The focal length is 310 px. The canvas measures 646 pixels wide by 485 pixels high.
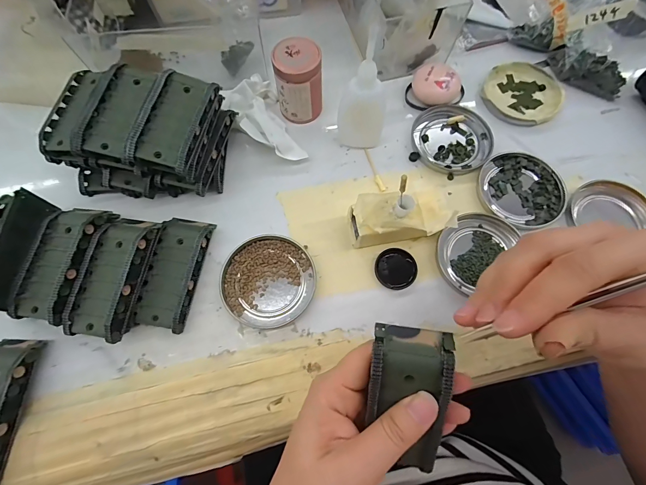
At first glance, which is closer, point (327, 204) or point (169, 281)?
point (169, 281)

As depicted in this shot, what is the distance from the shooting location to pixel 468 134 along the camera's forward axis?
326 mm

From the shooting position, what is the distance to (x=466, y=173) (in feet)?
1.009

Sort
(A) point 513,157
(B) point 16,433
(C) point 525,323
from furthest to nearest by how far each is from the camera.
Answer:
(A) point 513,157
(B) point 16,433
(C) point 525,323

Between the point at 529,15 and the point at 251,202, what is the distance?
375 mm

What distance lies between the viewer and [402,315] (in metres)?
0.266

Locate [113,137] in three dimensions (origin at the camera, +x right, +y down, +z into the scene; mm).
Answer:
(-170, -85, 254)

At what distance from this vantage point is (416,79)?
0.331m

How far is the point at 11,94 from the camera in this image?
1.122 feet

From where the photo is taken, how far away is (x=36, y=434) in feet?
0.760

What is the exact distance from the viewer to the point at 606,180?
0.304m

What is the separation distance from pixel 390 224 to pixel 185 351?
196 mm

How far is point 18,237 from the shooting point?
264 millimetres

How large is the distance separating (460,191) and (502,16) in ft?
0.819

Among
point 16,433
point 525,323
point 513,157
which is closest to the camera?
point 525,323

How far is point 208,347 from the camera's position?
25.6 centimetres

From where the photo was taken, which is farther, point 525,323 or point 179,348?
point 179,348

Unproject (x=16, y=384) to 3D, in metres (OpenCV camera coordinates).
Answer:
(-0.227, 0.105, 0.232)

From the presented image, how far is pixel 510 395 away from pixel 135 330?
1.564ft

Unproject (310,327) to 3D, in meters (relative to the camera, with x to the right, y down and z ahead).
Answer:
(-0.010, 0.071, 0.262)

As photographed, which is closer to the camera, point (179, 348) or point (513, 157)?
point (179, 348)

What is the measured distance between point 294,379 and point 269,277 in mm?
85

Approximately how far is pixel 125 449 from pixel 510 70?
1.662 ft
